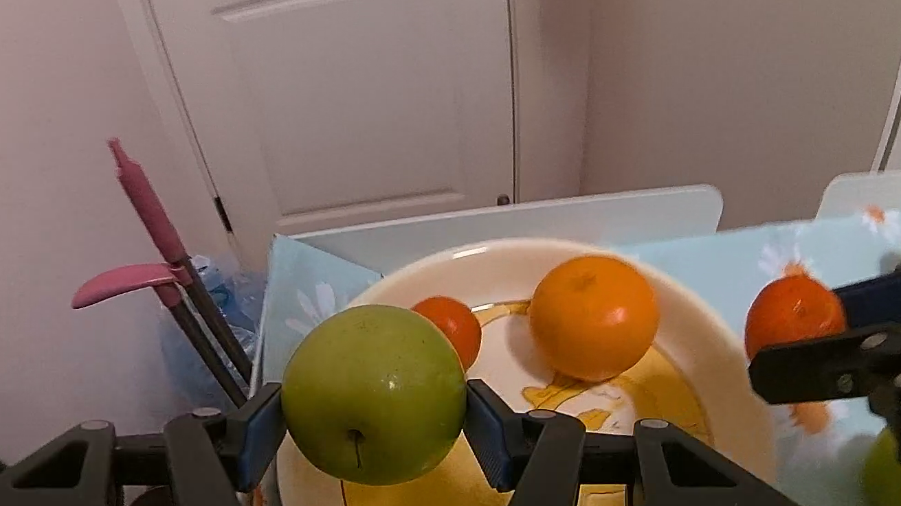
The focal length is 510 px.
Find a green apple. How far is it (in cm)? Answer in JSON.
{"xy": [374, 393], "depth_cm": 12.3}
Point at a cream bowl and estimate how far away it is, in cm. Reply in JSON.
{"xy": [717, 331], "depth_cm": 18.8}
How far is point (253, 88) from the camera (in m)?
1.06
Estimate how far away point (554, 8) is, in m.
0.94
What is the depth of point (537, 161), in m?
1.22
